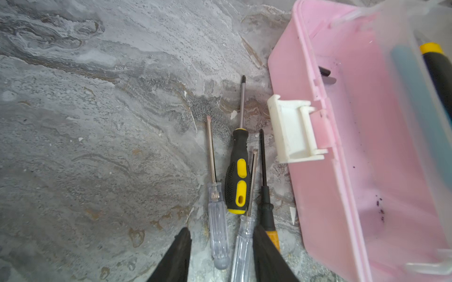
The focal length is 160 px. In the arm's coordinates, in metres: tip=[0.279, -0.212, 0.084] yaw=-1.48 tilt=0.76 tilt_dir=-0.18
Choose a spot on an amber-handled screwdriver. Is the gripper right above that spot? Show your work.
Amber-handled screwdriver: at (267, 221)
Spot straight below the gripper: (202, 217)
Error right in the image ≈ 0.066 m
Error up in the image ≈ -0.005 m
Image right, in the arm's axes = (cos(yaw), sin(yaw)) = (cos(-1.48), sin(-1.48)) = (0.091, -0.996)
Image up, in the arm's axes = (-sin(yaw), cos(yaw)) = (0.996, 0.091)
Move = error right · image right + error up · image up = 0.066 · (0.091, -0.996) + (-0.005) · (0.996, 0.091) = (0.001, -0.066) m
Target = tip + move = (0.279, -0.212) + (0.001, -0.066) = (0.280, -0.278) m
Distance to move = √(0.001² + (-0.066)²) = 0.066 m
Lined up (within 0.02 m)? 0.066 ≥ 0.02, so no
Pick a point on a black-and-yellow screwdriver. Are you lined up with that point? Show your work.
Black-and-yellow screwdriver: at (237, 184)
Spot straight below the gripper: (202, 217)
Error right in the image ≈ 0.030 m
Error up in the image ≈ 0.029 m
Image right, in the arm's axes = (cos(yaw), sin(yaw)) = (cos(-1.48), sin(-1.48)) = (0.091, -0.996)
Image up, in the arm's axes = (-sin(yaw), cos(yaw)) = (0.996, 0.091)
Move = error right · image right + error up · image up = 0.030 · (0.091, -0.996) + 0.029 · (0.996, 0.091) = (0.032, -0.027) m
Target = tip + move = (0.279, -0.212) + (0.032, -0.027) = (0.311, -0.239) m
Distance to move = √(0.032² + (-0.027)²) = 0.042 m
Lined up (within 0.02 m)? 0.042 ≥ 0.02, so no
